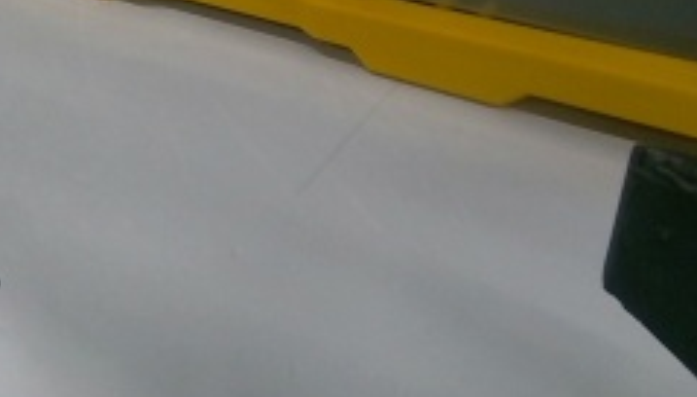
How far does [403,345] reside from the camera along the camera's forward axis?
0.514 ft

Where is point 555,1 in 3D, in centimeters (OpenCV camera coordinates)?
(6.3, -6.1, 20.5)

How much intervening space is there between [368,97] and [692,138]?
99 millimetres

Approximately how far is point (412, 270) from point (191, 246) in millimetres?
61

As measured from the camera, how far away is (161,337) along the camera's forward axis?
0.505 feet

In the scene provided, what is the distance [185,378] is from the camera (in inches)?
5.78

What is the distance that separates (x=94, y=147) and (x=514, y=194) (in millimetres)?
135

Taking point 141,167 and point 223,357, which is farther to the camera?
point 141,167

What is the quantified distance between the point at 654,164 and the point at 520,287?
0.285 ft

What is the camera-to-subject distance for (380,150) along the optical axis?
0.686 ft

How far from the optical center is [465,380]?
151 mm

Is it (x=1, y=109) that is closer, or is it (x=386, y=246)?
(x=386, y=246)

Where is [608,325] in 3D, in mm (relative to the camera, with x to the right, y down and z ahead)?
(60, 29, 164)

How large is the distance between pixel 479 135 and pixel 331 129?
4.8 centimetres

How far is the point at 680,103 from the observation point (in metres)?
0.196

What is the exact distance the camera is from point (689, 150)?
210mm

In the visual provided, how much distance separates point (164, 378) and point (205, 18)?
0.580 ft

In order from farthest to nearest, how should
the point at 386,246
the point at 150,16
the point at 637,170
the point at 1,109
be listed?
the point at 150,16 → the point at 1,109 → the point at 386,246 → the point at 637,170

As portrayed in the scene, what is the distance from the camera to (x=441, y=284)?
17.1 centimetres

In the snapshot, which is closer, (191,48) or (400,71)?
(400,71)

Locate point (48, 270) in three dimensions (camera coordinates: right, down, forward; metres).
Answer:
(-0.083, 0.020, 0.167)

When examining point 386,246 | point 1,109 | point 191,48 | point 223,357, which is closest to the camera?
point 223,357

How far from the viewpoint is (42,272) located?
0.166 metres
